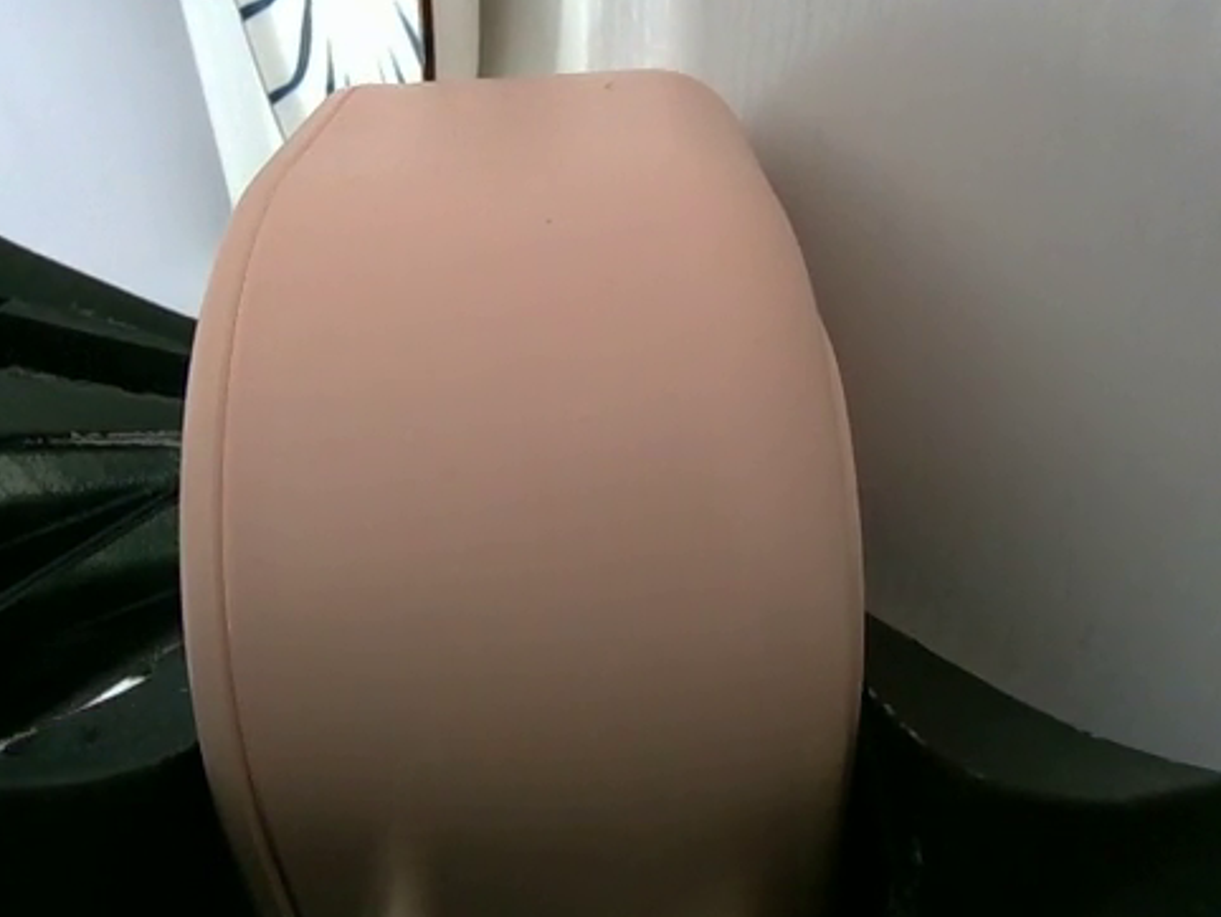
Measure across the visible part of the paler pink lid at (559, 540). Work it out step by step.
Real size ~ 5.2 cm
Opposite edges: (182, 548), (856, 534)
Apparent size = sqrt((856 - 182)**2 + (548 - 534)**2) = 674 px
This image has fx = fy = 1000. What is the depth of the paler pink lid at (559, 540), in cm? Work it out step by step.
Depth = focal length * real size / apparent size = 1000 * 5.2 / 674 = 7.7 cm
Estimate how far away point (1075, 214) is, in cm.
8.7
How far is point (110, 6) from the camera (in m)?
0.643
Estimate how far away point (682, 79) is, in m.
0.104
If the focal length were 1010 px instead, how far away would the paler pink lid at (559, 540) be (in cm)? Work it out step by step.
Depth = focal length * real size / apparent size = 1010 * 5.2 / 674 = 7.8 cm
